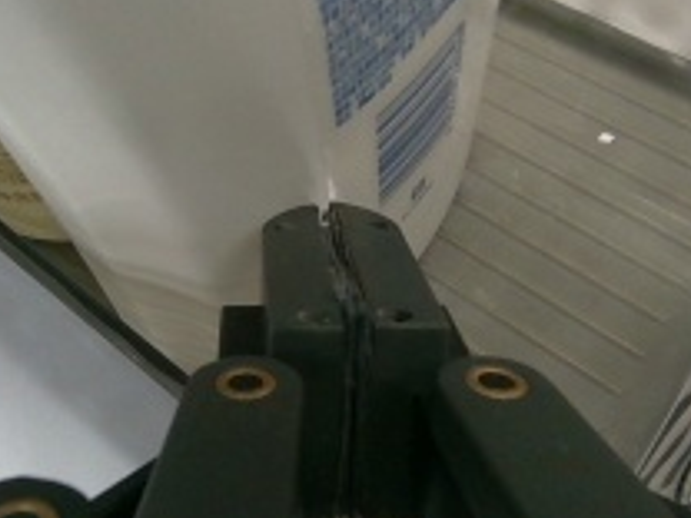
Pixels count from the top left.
what is distance of the surface at (1, 270) to the camera
A rough figure will do. -> about 7 inches
How far does the camera sit from the surface at (682, 307)? A rough figure will do. -> about 7 inches
Less than 4 inches from the camera: is that where the surface at (536, 327) is? -> no
How far does the surface at (672, 473) lie from the point of view of this shot? A rough figure will do. -> about 6 inches
Tell me the distance from the viewpoint to the surface at (569, 273). A rough figure will do. -> about 7 inches
10 inches — is the surface at (61, 333) closer than that to the camera? -> yes
